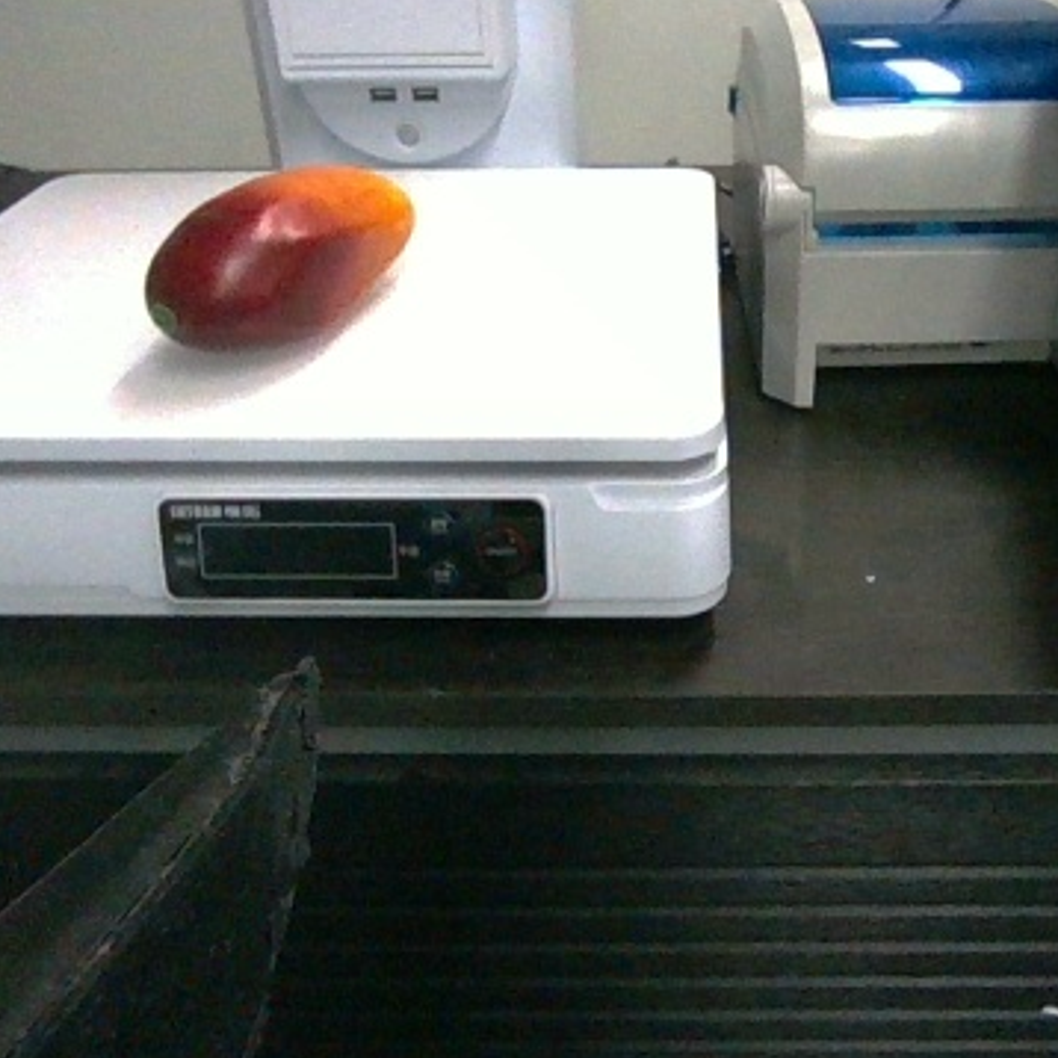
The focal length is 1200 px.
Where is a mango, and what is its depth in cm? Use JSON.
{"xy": [279, 255], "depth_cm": 41.8}
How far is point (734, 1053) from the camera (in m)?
0.50
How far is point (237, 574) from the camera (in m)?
0.40
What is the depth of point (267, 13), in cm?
66.6
